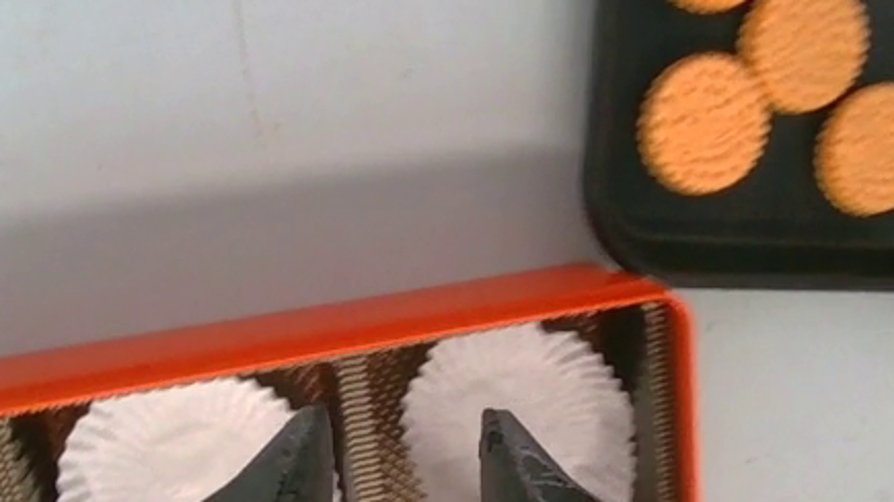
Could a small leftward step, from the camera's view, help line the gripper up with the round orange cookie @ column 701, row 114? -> no
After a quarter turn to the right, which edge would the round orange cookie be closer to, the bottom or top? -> bottom
